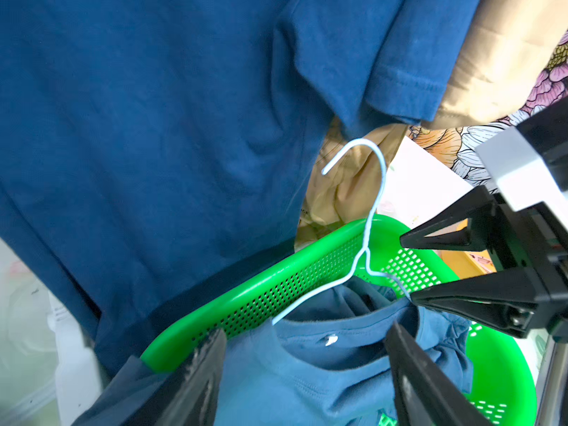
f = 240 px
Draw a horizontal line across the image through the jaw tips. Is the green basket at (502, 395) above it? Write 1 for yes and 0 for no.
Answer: 0
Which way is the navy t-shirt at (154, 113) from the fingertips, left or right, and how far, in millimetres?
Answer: 130 left
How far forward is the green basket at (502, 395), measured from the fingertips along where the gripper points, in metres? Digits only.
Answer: 0.086
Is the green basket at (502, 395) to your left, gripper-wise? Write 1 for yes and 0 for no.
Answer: 0
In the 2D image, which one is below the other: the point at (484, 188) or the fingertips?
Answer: the fingertips
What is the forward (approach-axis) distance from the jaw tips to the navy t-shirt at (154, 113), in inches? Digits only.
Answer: 5.9
